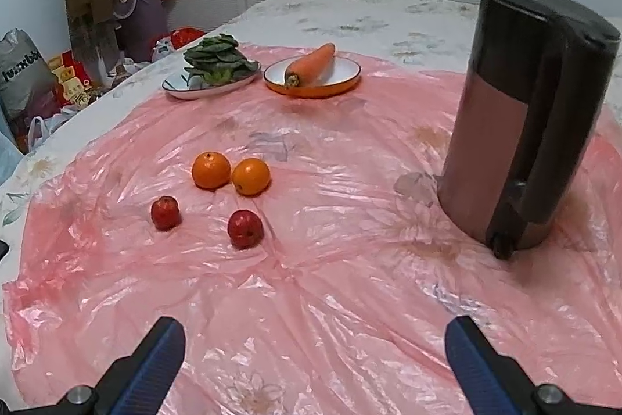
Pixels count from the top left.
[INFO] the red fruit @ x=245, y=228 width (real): 32 mm
